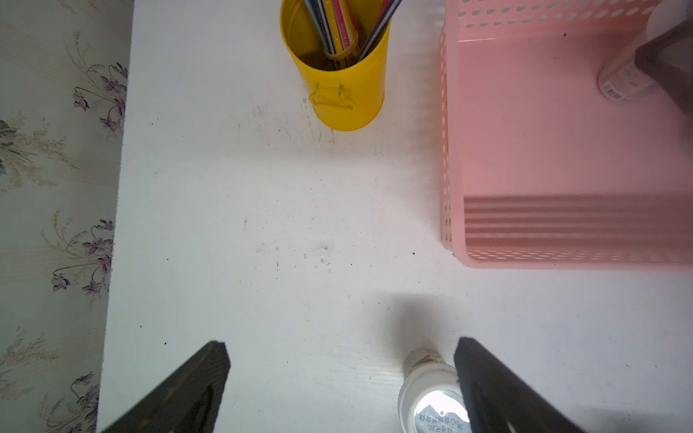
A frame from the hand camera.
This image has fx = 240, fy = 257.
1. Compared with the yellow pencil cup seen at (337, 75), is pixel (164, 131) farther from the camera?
Yep.
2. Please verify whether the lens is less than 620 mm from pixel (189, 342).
Yep.
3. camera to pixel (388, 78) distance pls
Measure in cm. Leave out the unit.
29.7
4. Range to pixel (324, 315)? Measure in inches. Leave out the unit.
11.2
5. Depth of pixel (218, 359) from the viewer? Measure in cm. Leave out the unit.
8.9
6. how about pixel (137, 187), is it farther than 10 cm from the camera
Yep.
